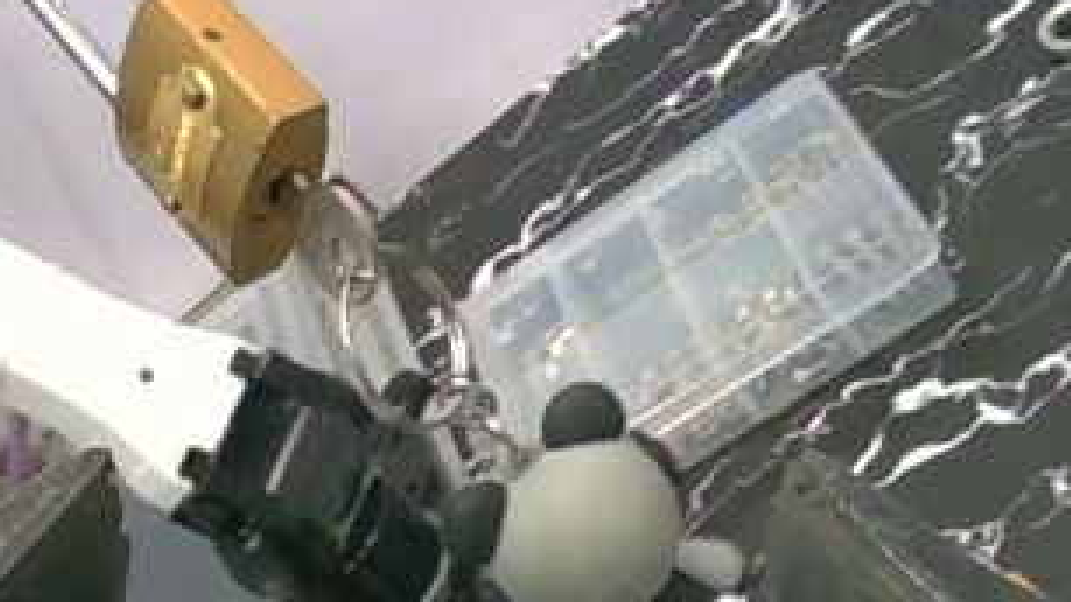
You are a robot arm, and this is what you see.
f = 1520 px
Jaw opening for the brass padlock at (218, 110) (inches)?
That'd be about 1.2in.
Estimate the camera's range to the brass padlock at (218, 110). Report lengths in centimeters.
The camera is 17.7cm from the brass padlock at (218, 110).
